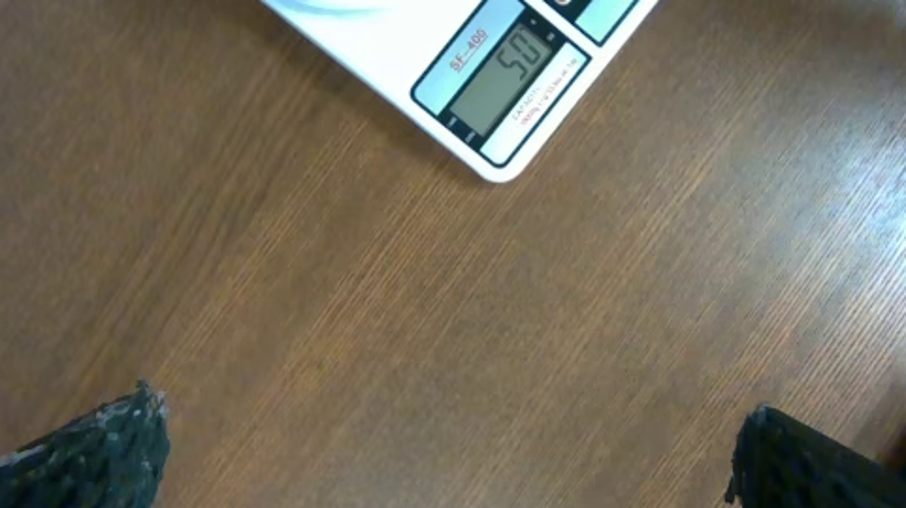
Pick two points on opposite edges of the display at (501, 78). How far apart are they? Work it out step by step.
Real span ≈ 5.1 cm
Edge pixels: (466, 122), (536, 36)
Apparent span = √((536 − 466)² + (122 − 36)²) = 111 px
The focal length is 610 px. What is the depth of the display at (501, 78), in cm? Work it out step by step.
Depth = focal length × real span ÷ apparent span = 610 × 5.1 ÷ 111 = 28.0 cm
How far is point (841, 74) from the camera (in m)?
0.293
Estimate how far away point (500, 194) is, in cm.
29.7
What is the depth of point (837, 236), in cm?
29.0
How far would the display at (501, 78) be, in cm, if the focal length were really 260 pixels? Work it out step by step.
Depth = focal length × real span ÷ apparent span = 260 × 5.1 ÷ 111 = 11.9 cm
